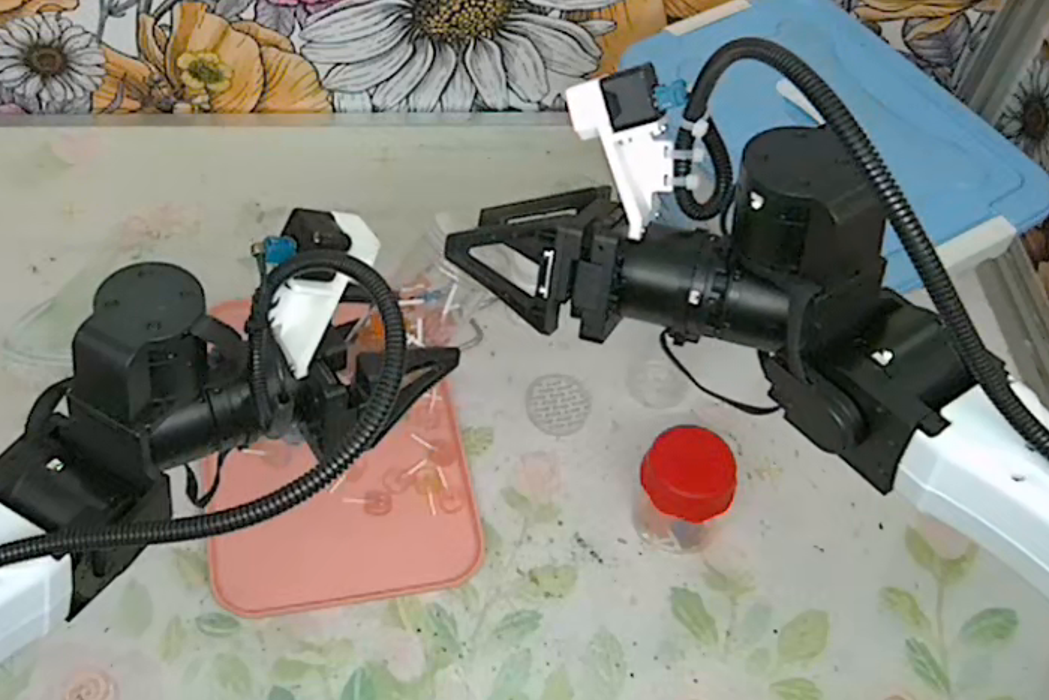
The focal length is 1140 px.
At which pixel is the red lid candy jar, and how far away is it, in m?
(688, 474), 0.874 m
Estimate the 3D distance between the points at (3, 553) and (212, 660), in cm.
39.9
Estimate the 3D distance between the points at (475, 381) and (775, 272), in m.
0.482
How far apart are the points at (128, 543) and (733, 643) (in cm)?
52.1
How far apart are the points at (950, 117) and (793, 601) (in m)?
0.437
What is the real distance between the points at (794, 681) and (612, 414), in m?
0.258
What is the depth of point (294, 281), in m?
0.610
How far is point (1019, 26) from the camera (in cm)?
115.4
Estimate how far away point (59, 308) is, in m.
1.087
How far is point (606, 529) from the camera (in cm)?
94.7
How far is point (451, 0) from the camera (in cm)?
117.3
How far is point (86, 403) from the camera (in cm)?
59.4
